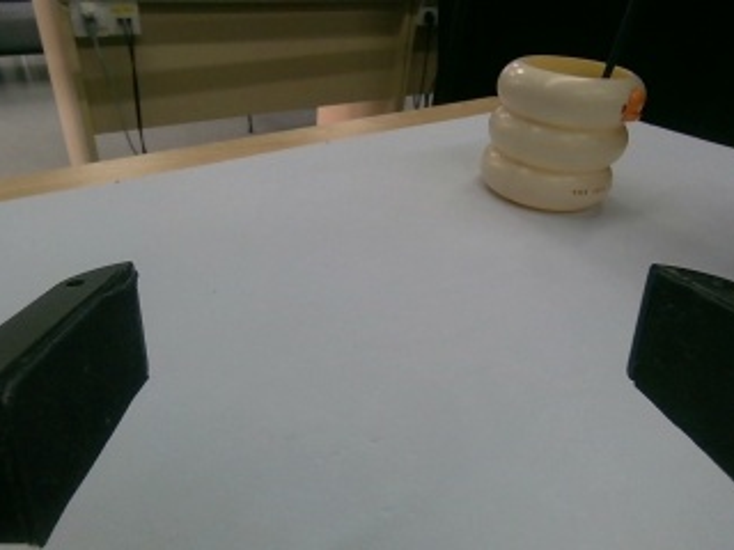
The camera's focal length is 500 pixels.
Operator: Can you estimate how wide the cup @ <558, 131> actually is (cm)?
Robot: 9.7
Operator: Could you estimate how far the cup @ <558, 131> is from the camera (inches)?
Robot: 14.0
